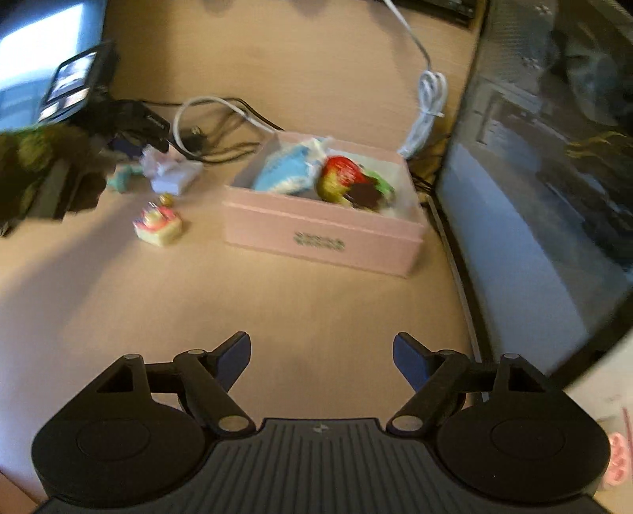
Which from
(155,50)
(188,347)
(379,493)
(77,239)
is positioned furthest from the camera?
(155,50)

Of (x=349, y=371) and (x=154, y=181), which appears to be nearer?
(x=349, y=371)

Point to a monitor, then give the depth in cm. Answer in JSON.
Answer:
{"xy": [554, 178], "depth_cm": 16.9}

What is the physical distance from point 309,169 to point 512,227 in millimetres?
206

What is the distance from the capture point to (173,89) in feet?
1.331

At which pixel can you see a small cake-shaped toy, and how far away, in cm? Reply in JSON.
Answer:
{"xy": [158, 225], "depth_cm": 28.4}

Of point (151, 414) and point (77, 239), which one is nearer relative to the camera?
point (151, 414)

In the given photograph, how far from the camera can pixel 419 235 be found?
0.282 meters

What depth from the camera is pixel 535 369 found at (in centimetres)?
7.3

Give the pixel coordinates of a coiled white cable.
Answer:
[429,107]

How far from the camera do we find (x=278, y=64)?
1.261 feet

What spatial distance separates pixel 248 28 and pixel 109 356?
0.477 m

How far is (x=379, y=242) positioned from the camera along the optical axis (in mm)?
291

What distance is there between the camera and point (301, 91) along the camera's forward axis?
0.415 meters

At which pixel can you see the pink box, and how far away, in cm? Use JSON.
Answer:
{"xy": [325, 233], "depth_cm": 28.9}

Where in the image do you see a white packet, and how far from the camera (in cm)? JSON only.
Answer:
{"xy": [174, 174], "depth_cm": 36.7}

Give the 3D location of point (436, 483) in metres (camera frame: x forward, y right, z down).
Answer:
(0.039, 0.019, 0.037)

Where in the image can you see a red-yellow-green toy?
(348, 180)

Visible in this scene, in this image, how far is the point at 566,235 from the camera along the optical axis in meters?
0.152

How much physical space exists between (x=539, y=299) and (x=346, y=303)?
0.171 m

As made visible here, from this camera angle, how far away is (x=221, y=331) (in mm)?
233

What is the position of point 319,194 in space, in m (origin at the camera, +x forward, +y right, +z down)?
(0.351, -0.012, -0.089)

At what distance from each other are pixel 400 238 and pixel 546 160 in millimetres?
158
